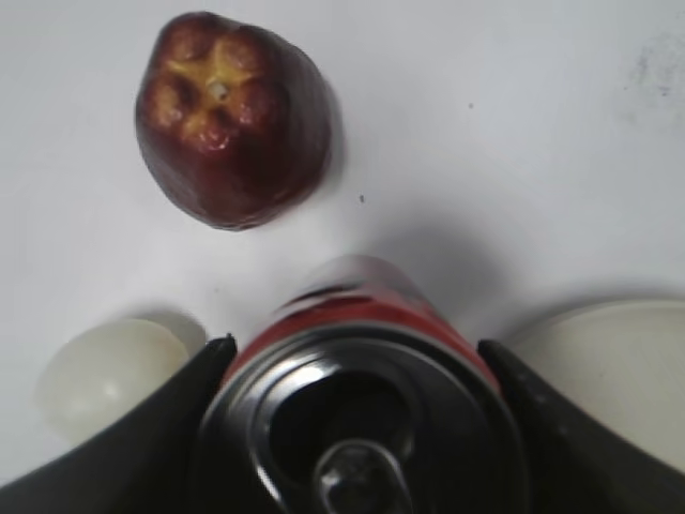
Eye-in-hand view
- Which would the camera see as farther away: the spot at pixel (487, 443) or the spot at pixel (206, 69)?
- the spot at pixel (206, 69)
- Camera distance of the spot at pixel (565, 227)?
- 23.3 cm
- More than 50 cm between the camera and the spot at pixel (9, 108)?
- no
